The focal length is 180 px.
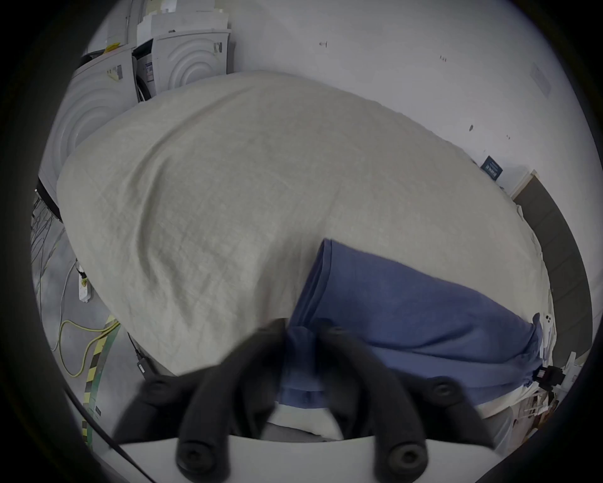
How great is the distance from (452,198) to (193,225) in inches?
17.93

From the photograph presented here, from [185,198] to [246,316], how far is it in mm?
146

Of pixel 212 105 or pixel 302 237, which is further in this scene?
pixel 212 105

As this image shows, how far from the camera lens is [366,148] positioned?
0.296m

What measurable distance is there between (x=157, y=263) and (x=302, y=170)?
0.662ft

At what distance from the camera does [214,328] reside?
0.395 feet

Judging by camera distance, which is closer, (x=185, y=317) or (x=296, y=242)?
(x=185, y=317)

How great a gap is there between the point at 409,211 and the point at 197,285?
274mm

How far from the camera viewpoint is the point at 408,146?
0.366 metres

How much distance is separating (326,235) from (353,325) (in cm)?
9.0

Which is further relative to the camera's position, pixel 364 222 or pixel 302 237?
pixel 364 222

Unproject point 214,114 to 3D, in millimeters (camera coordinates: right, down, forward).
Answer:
(-187, -273, 287)

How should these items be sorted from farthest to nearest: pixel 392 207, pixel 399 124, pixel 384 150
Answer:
pixel 399 124 > pixel 384 150 > pixel 392 207

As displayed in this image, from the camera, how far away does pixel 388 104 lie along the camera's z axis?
28.79 inches

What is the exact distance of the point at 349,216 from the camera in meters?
0.197

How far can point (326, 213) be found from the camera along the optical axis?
0.193 meters

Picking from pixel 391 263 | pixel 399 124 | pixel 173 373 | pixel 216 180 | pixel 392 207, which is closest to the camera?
pixel 173 373

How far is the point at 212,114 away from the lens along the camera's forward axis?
28.4cm

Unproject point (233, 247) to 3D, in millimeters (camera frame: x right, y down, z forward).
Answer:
(-63, 5, 155)

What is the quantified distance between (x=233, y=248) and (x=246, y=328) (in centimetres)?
7.0

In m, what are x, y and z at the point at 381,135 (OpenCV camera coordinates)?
(0.190, -0.257, 0.353)

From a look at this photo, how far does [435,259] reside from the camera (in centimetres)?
19.2

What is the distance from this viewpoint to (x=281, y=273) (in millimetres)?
151
